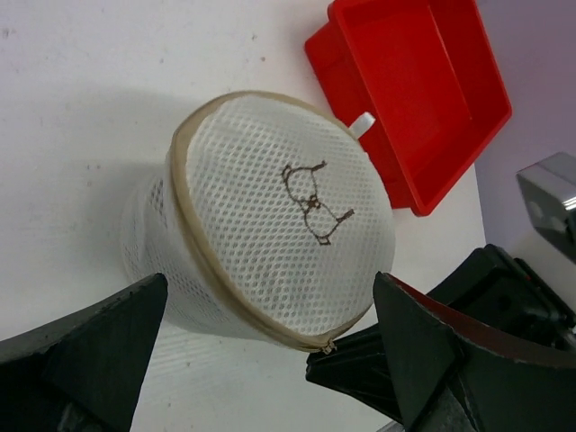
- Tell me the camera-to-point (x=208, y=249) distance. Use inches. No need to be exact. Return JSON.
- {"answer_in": 7}
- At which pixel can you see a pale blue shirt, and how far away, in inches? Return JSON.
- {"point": null, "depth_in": null}
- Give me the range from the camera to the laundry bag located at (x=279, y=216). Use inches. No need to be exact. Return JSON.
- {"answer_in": 8}
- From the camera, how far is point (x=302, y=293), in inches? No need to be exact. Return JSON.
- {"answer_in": 8}
